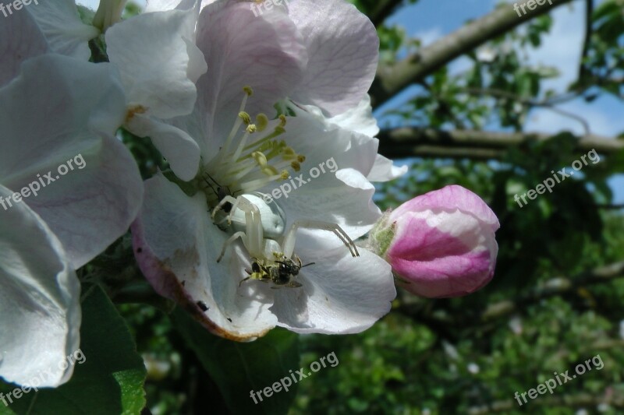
### Give me the width of the pink flower bud located at (439, 243), please.
Approx. 0.4 inches.

### Which is at less depth: the white crab spider located at (270, 247) or the green leaf located at (245, 365)?
The white crab spider.

### How far apart are the pink-tinged petal located at (196, 264) and the pink flower bud located at (439, 243) in real space, point to point?
Approx. 1.0 inches.

